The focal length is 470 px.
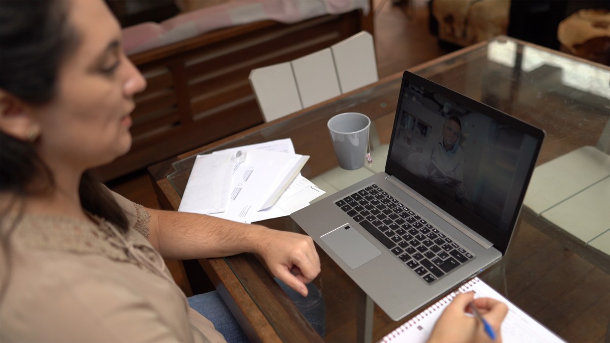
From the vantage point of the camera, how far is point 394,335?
730mm

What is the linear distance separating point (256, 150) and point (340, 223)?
41 centimetres

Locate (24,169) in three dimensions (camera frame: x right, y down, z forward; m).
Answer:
(-0.34, 0.00, 0.57)

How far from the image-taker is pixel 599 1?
102 inches

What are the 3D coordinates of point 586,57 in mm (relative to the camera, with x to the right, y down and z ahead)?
(1437, -583, 2398)

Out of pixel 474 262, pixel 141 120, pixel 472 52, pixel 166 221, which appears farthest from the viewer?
pixel 141 120

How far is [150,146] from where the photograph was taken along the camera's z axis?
7.99 feet

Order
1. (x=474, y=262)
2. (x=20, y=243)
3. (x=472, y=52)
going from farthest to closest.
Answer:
(x=472, y=52), (x=474, y=262), (x=20, y=243)

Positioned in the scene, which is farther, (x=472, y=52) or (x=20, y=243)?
(x=472, y=52)

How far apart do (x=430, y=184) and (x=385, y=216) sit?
0.11 meters

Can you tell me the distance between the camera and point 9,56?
1.66ft

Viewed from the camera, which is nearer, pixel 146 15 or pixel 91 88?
pixel 91 88

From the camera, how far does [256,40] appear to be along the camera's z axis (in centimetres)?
256

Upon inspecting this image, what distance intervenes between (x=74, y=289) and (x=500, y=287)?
654 mm

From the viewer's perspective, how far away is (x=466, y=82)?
1.53 m

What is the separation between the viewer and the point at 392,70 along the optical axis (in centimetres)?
330

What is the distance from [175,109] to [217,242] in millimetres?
1652

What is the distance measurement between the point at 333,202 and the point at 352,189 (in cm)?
6

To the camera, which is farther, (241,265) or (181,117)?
(181,117)

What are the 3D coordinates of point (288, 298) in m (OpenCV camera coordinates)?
(-0.03, 0.23, 0.85)

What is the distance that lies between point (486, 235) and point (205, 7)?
220 centimetres

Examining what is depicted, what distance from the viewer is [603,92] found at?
1349mm

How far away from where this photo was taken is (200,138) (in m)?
2.58
